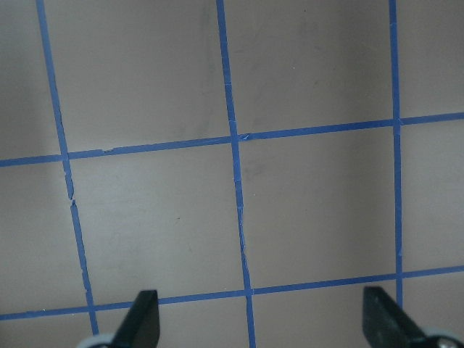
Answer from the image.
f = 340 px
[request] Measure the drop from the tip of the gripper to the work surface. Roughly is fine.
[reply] I'd estimate 337 mm.
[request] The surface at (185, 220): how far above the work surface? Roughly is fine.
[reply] Its height is 0 mm.
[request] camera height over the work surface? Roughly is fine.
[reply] It's 485 mm up.
